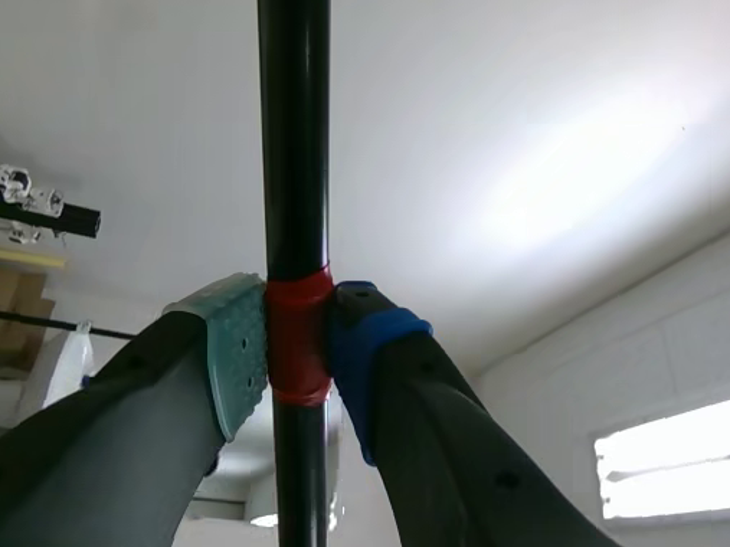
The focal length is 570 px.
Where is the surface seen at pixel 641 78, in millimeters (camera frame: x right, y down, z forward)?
(605, -427, 1243)

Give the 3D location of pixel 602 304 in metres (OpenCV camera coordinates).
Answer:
(0.895, 0.118, 2.138)

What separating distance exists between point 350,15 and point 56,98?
787mm

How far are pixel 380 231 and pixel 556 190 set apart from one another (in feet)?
1.784

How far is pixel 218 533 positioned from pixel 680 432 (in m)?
1.755

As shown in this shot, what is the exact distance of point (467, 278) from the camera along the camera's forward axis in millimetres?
2042

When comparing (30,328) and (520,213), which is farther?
(30,328)

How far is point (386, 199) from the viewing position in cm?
167.0

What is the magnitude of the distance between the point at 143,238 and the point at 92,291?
0.559m

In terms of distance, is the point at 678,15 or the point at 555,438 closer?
the point at 678,15

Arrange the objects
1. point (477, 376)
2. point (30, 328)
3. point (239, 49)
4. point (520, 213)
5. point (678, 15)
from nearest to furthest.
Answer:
point (678, 15) → point (239, 49) → point (520, 213) → point (30, 328) → point (477, 376)

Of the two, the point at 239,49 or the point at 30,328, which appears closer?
the point at 239,49

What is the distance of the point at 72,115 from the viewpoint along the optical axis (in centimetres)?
143.8

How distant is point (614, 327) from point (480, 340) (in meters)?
0.604

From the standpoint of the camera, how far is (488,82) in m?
1.279

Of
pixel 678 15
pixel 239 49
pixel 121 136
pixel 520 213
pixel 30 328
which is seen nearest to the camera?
pixel 678 15

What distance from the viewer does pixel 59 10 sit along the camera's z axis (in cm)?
116.9

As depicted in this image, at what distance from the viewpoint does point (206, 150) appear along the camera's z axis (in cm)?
152.7

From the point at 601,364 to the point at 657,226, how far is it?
1.959 ft

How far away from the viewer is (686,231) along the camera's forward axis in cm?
170.5

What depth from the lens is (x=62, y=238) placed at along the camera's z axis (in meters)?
1.959

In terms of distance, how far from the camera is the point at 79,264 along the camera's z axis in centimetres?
211.5

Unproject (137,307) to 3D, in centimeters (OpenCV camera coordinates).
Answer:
(-98.3, 14.7, 240.6)
